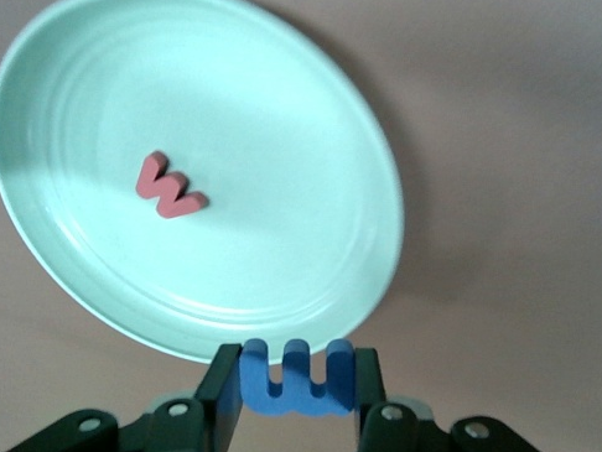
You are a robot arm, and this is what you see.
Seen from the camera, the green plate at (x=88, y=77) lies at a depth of 225 millimetres.
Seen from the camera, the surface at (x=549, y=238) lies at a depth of 224 millimetres.
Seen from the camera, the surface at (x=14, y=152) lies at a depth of 239 millimetres.
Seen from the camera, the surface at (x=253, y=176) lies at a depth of 235 millimetres.
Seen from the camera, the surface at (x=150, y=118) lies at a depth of 231 millimetres.
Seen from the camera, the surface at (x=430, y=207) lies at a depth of 228 millimetres.
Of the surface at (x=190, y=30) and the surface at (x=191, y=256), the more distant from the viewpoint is the surface at (x=191, y=256).
